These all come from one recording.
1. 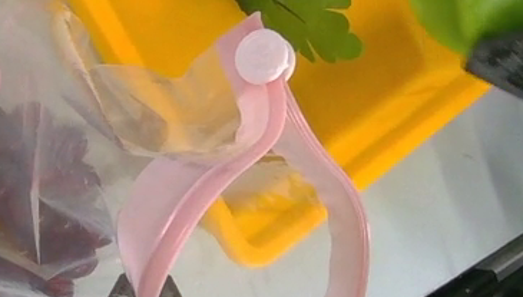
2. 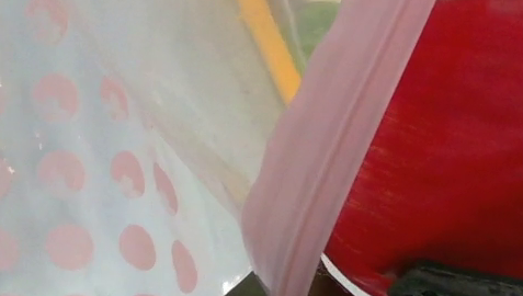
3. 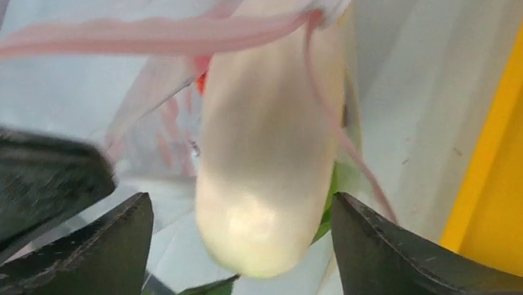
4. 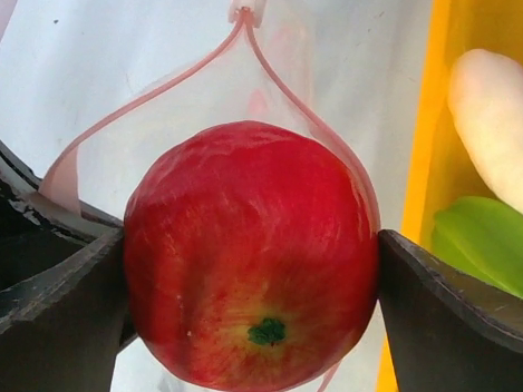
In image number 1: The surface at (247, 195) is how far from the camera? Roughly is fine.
38 cm
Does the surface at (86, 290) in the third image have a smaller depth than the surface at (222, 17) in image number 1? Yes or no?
yes
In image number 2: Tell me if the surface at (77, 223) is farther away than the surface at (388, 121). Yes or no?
yes
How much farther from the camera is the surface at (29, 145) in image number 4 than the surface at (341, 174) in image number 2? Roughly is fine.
44 cm
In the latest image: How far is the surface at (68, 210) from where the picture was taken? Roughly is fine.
15 cm
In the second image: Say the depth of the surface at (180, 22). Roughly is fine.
31 cm
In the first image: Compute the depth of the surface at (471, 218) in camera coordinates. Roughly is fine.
52 cm
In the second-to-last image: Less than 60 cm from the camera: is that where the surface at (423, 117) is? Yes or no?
yes
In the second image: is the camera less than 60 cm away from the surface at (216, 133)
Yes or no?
yes
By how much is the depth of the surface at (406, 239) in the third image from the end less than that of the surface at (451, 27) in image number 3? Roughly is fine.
22 cm
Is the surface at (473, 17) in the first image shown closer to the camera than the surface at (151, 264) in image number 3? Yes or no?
yes
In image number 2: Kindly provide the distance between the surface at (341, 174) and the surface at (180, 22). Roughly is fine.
24 cm
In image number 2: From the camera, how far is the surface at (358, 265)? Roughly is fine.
10 cm
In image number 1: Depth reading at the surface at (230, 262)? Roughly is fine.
41 cm
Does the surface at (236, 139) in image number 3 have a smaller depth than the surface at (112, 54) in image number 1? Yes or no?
yes
